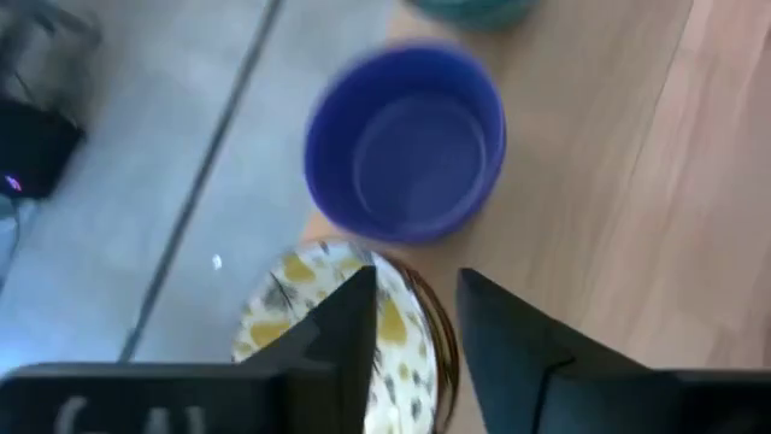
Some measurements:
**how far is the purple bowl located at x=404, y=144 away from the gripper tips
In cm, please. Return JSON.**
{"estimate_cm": 17.0}

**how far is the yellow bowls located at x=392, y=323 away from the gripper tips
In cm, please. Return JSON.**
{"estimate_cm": 8.5}

